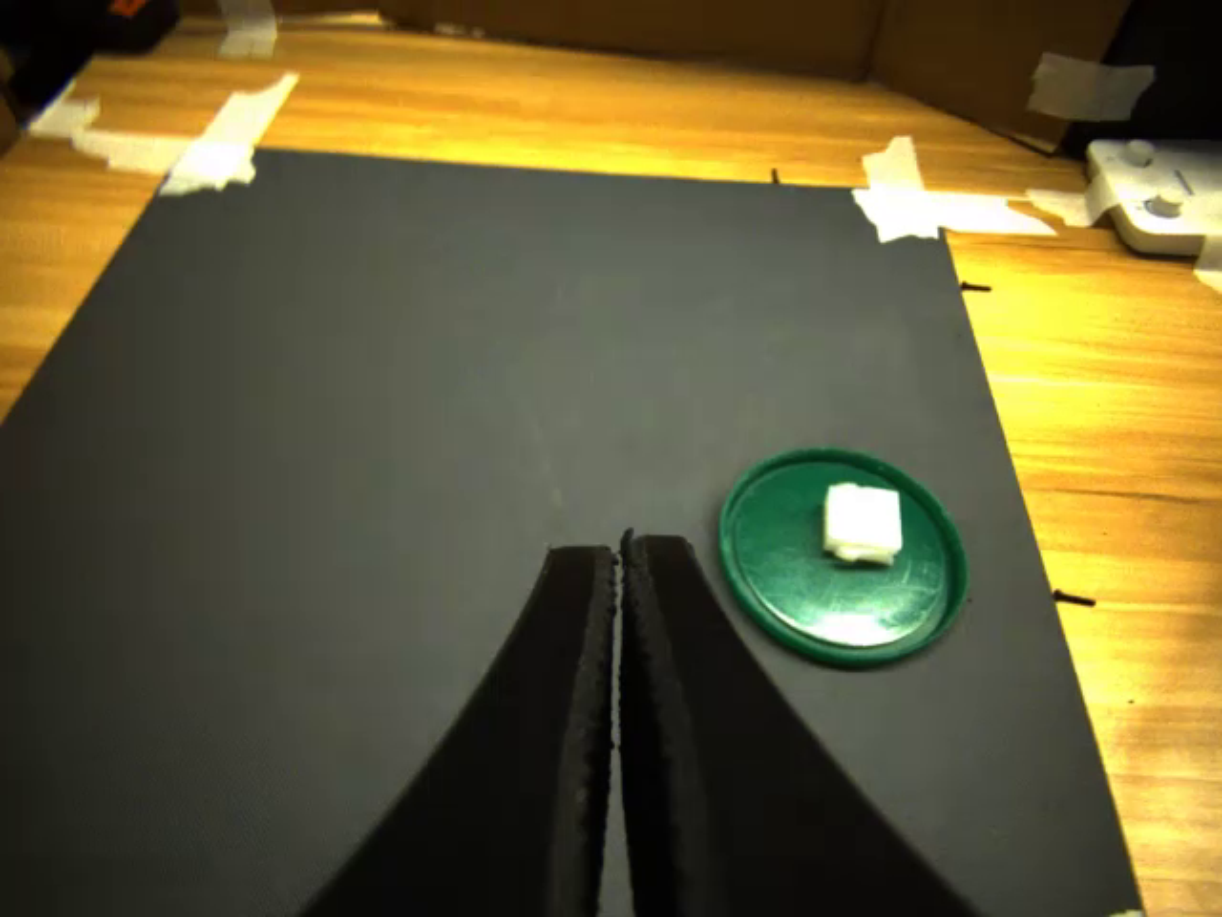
**would the white terminal at (863, 530) be more than 5.2 cm across
Return a boolean.**
False

**How broad is the green lid at (842, 612)?**
7.2 cm

